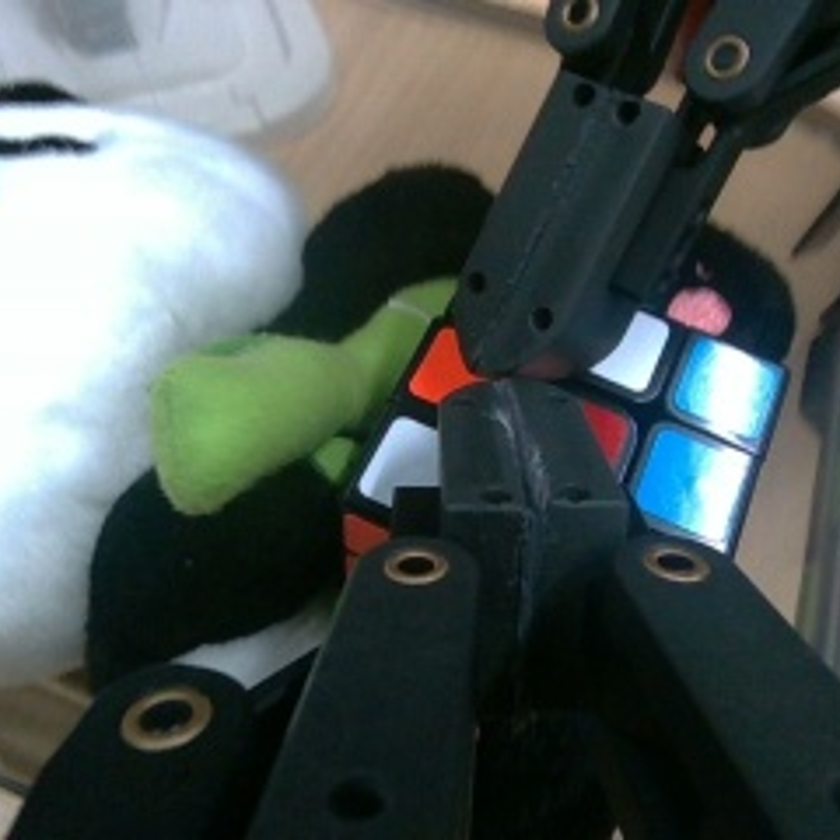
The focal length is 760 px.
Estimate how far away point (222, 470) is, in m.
0.097
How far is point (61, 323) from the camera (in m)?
0.129
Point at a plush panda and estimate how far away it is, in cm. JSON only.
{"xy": [29, 243], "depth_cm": 13.2}
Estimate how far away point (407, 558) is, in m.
0.071
